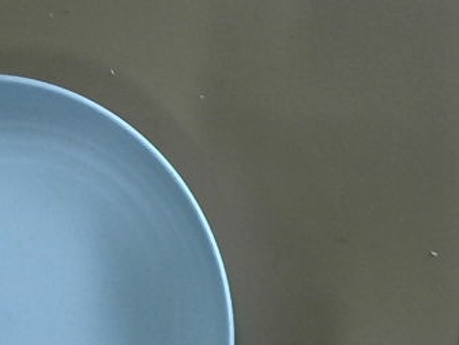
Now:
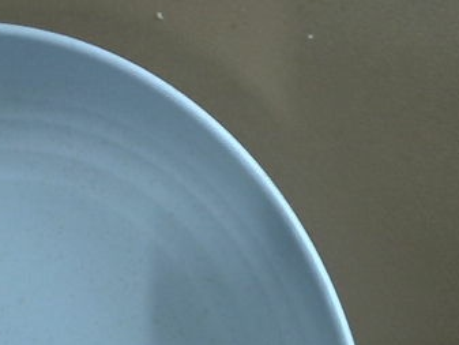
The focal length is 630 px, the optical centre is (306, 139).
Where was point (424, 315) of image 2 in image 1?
[251, 262]
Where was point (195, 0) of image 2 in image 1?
[135, 65]
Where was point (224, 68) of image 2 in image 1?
[149, 109]
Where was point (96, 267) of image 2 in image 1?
[62, 220]
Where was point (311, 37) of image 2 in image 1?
[203, 97]
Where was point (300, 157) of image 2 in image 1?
[190, 167]
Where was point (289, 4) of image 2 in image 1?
[191, 75]
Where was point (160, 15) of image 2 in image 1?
[112, 71]
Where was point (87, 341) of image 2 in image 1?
[54, 263]
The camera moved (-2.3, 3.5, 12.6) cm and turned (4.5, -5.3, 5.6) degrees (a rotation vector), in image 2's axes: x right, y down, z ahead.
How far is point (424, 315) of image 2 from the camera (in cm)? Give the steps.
Match in image 1: (251, 262)
Lens distortion: small
With the camera's turn undone = (251, 262) rotated by (-4.5, 5.3, -5.6) degrees = (324, 316)
Disparity in x = 324 − 424 = -100 px
Pixels from centre = 324 − 306 = 18 px
Depth = (focal length × move right − pixels from centre × move ahead) / disparity = (630 × (-2.3) − 18 × 12.6) / (-100) = (-1449 − 226.8) / (-100) = -1675.8 / (-100) = 16.8 cm
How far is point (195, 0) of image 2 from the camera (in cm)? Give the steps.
Match in image 1: (135, 65)
Lens distortion: small
With the camera's turn undone = (135, 65) rotated by (-4.5, 5.3, -5.6) degrees = (193, 130)
Disparity in y = 130 − 0 = 130 px
Pixels from centre = 130 − 139 = -9 px
Depth = (focal length × move down − pixels from centre × move ahead) / disparity = (630 × 3.5 − (-9) × 12.6) / 130 = (2205 − (-113.4)) / 130 = 2318.4 / 130 = 17.8 cm
